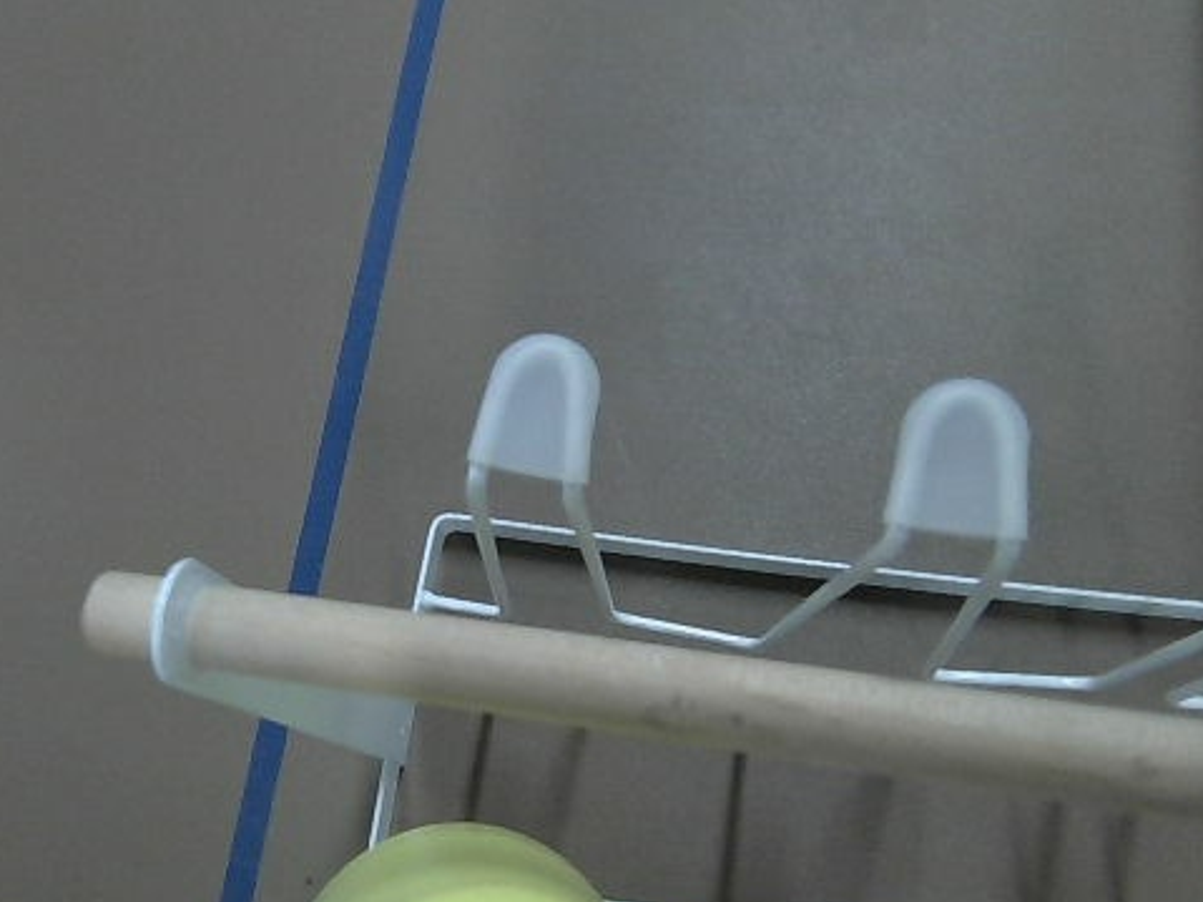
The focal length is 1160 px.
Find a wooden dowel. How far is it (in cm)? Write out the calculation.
Pixel: (892, 724)
Edge pixels: (724, 747), (737, 658)
Apparent size = √((737 − 724)² + (747 − 658)²) = 90 px
Real size ≈ 1.3 cm
Depth = focal length × real size / apparent size = 1160 × 1.3 / 90 = 16.8 cm
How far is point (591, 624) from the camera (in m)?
0.343
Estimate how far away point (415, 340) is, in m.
0.379
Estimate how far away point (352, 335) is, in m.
0.383
